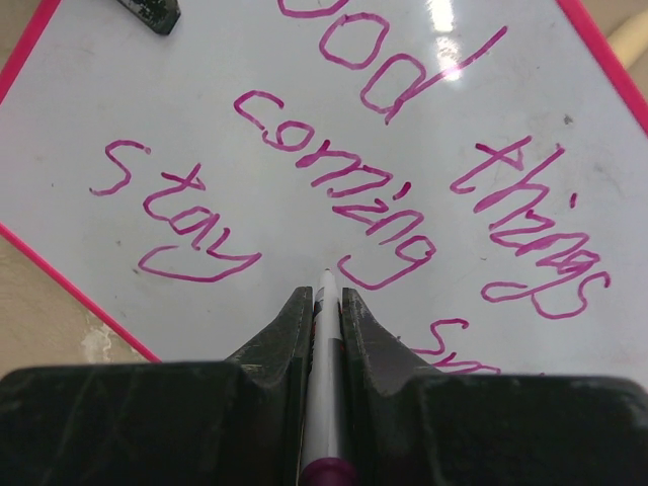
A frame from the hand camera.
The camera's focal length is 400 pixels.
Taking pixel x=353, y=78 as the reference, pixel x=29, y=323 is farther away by 8 cm.
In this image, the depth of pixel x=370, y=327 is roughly 11 cm.
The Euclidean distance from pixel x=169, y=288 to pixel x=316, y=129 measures 11 cm.
